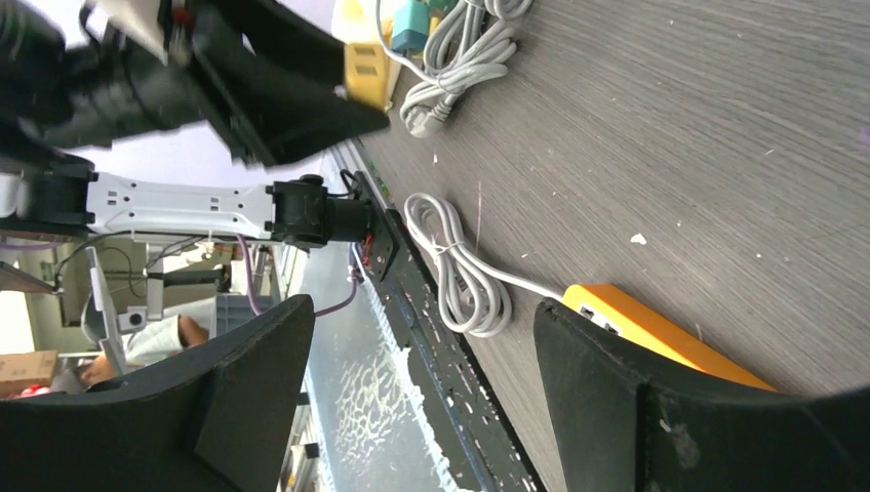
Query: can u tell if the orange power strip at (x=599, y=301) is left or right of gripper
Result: Right.
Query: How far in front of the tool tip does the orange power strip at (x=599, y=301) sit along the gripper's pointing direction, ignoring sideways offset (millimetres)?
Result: About 64 mm.
